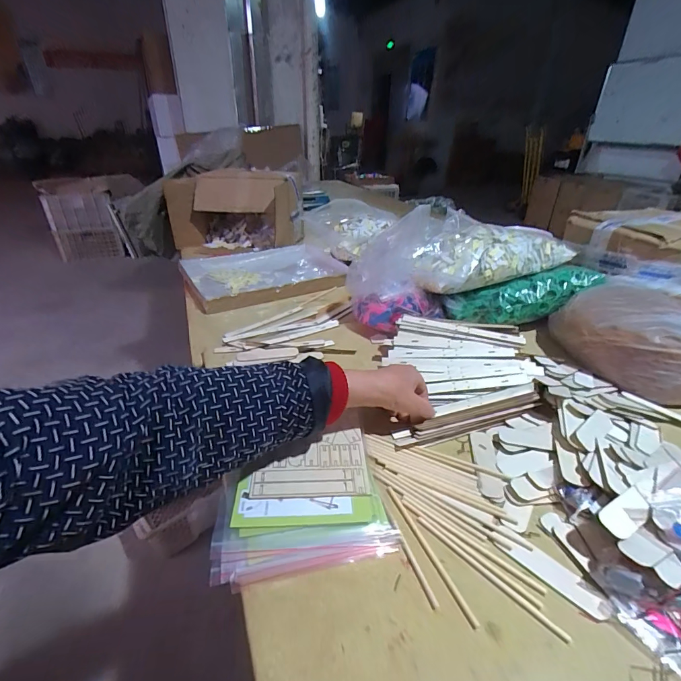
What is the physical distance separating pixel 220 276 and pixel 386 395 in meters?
0.689

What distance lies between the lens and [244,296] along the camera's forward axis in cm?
86.6

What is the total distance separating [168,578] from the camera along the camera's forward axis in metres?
1.014

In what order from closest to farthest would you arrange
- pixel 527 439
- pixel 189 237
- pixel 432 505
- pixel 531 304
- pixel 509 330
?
pixel 432 505, pixel 527 439, pixel 509 330, pixel 531 304, pixel 189 237

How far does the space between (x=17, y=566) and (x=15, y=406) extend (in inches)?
41.92

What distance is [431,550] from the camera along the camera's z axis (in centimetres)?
37.3

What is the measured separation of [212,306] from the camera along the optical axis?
83.0 centimetres

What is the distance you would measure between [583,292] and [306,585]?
669mm

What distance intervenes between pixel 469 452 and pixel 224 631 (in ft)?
2.835

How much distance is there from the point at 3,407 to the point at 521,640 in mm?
416

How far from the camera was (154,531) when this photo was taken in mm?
975

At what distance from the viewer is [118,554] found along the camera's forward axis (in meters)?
1.027

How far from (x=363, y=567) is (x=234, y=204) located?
3.607 feet

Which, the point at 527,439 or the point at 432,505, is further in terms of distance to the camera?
the point at 527,439

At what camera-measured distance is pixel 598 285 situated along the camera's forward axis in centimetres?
70.2

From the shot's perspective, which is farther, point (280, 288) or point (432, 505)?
point (280, 288)

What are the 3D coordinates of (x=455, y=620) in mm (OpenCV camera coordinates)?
(97, 237, 320)

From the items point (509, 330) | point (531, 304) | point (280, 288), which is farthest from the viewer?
point (280, 288)

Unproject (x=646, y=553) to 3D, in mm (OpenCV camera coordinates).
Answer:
(267, 186, 329)

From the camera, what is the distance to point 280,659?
11.57 inches

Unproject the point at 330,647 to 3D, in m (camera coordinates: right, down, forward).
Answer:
(-0.008, 0.246, 0.301)

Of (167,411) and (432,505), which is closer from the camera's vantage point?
(167,411)

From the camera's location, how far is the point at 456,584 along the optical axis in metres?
0.346
